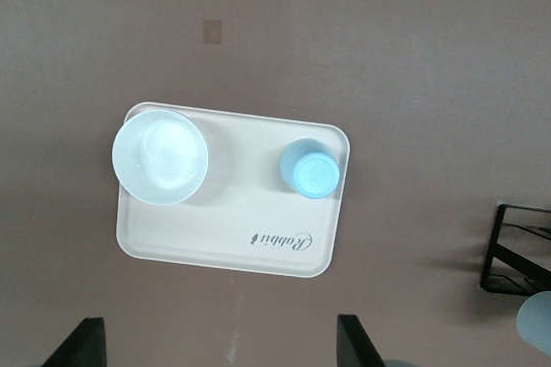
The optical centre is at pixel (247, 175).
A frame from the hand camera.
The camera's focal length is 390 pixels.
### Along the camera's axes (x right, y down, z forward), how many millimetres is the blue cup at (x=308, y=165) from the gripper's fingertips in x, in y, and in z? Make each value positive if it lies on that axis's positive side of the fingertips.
[80, -74, 282]

